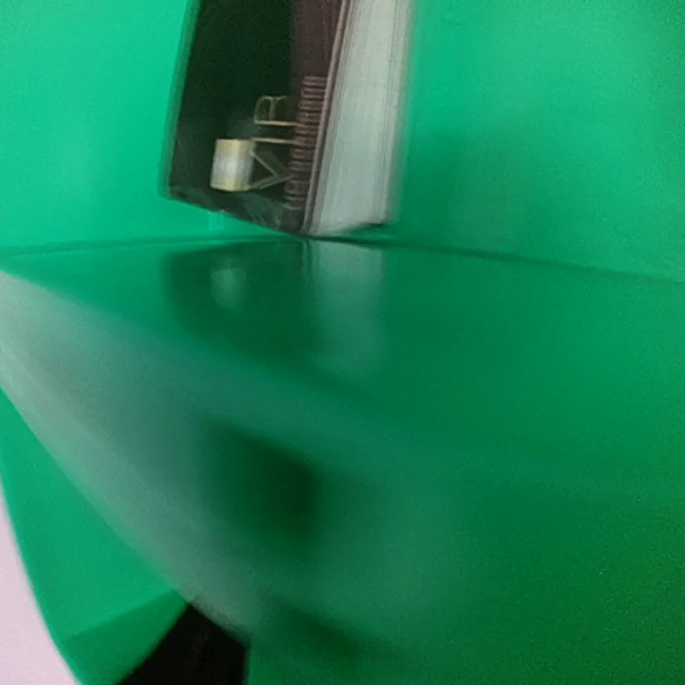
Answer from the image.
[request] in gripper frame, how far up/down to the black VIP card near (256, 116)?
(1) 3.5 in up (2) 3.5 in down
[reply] (1)
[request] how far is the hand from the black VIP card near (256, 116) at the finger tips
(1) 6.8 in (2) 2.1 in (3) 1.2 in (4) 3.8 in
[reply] (4)
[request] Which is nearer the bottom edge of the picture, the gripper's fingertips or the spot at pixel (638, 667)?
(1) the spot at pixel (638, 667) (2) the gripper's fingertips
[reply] (1)
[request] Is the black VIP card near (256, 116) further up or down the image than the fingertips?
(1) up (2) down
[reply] (1)
